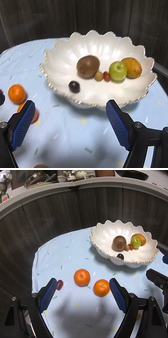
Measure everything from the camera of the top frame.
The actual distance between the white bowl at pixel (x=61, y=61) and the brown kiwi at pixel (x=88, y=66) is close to 3.8 inches.
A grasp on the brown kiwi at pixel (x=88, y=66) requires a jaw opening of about 2.2 inches.
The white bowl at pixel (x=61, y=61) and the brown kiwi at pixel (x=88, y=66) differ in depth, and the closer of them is the brown kiwi.
